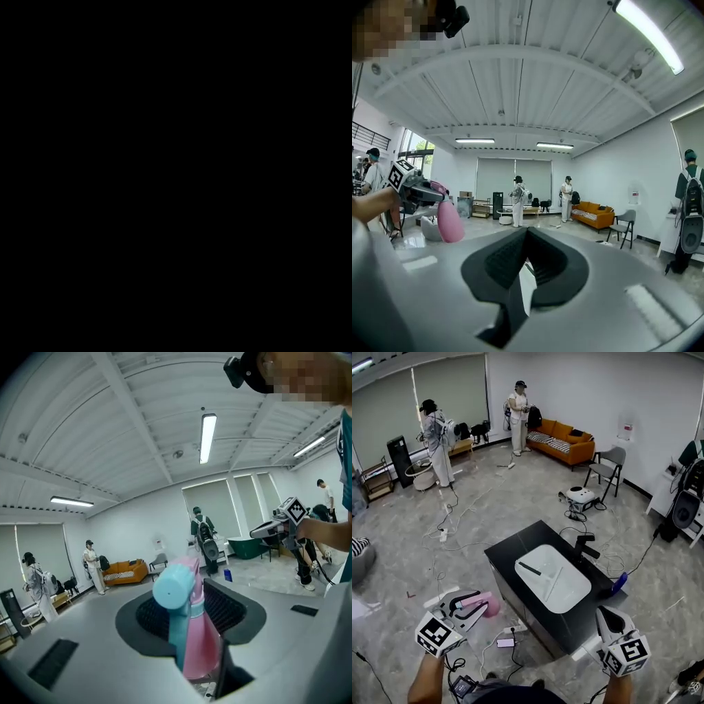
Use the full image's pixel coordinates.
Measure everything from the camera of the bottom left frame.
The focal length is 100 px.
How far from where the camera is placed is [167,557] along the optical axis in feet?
11.769

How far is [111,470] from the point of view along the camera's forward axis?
2.117 meters

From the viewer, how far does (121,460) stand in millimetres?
1939

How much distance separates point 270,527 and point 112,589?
14.609 ft

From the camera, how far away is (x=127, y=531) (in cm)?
384.2

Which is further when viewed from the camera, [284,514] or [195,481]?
[195,481]

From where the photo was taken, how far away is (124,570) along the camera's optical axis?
3.647m

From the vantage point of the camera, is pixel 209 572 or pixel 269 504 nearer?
pixel 209 572

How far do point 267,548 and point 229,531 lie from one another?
138.0 cm

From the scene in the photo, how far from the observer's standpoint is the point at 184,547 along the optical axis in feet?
11.392

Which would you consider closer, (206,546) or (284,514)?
(284,514)

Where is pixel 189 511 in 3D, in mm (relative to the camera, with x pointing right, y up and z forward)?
(451, 580, 3498)

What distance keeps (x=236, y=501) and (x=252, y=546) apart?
5.502ft

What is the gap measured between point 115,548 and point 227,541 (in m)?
4.257

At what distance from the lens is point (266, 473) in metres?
2.947

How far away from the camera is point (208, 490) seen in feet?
11.142

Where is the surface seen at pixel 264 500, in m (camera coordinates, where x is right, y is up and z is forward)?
(3.229, 1.061, 2.929)
